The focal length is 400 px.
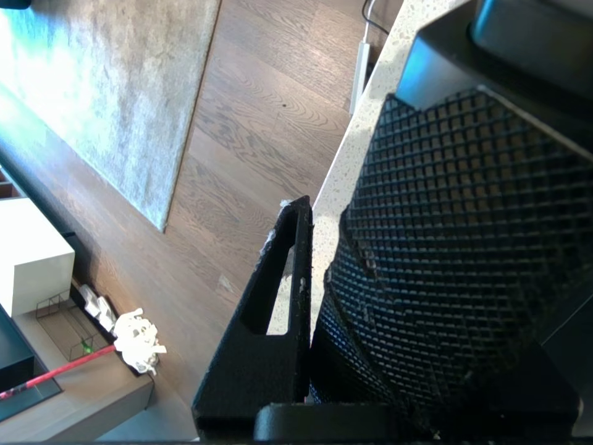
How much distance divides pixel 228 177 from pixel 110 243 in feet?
3.79

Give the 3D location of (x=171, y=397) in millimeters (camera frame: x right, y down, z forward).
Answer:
(-745, 1049, 2400)

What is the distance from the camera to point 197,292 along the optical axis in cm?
205.1

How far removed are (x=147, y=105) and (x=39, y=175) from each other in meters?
1.41

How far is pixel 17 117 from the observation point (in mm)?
2906

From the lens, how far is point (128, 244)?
2355mm

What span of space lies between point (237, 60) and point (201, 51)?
210 millimetres

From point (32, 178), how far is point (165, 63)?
5.784 feet

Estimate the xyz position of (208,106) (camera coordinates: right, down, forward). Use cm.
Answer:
(-37.6, -49.9, 173.6)

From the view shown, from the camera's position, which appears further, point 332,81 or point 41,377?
point 41,377

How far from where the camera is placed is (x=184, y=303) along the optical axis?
2146 mm

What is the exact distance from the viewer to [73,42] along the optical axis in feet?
7.48

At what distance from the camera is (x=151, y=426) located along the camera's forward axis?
2590mm

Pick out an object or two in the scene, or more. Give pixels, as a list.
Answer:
- grid-textured handle (483,247)

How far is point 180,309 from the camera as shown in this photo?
2173mm

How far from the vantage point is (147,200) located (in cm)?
215.5

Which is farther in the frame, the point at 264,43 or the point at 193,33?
the point at 193,33

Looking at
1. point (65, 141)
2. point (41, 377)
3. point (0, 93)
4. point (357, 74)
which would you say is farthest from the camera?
point (0, 93)
